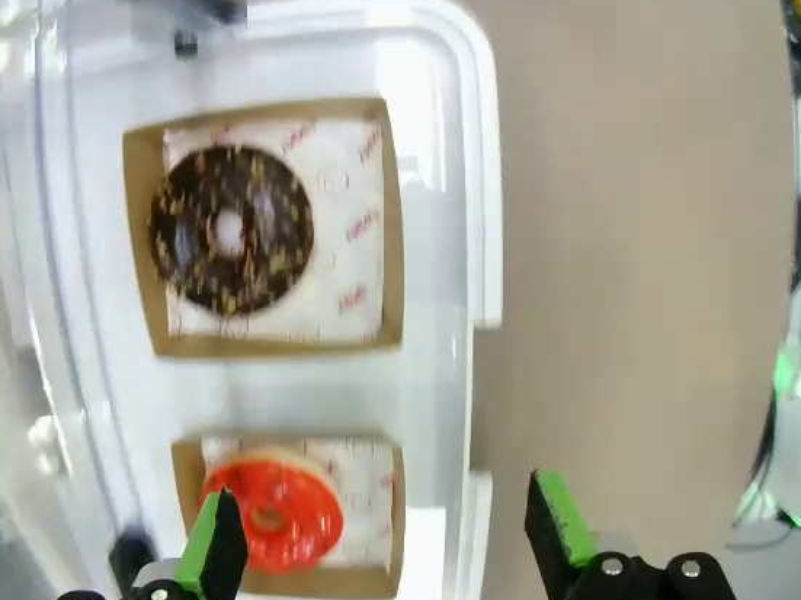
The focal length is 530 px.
### Is the width of the brown paper box at (144, 172) above 0.2 metres? (Y/N)
N

### distance camera the red donut at (287, 499)
I need it in m. A rough figure will do. Number only.
0.32

